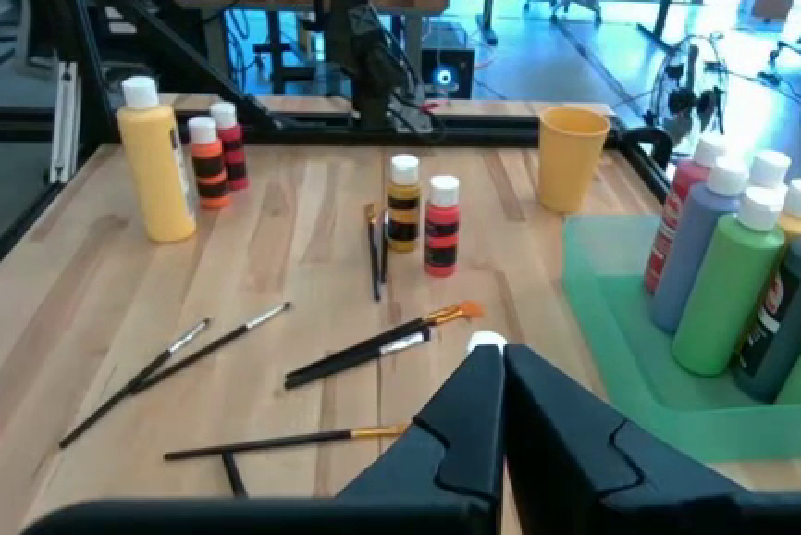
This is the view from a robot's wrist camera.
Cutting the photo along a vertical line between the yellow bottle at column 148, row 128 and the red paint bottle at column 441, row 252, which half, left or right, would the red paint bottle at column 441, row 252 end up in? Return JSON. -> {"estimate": "right"}
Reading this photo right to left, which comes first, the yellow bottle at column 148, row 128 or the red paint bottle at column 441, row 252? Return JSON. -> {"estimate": "the red paint bottle"}
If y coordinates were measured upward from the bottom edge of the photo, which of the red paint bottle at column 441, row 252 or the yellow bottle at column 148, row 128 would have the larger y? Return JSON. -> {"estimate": "the yellow bottle"}
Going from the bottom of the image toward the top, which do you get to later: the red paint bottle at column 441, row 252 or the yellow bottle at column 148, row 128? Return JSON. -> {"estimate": "the yellow bottle"}
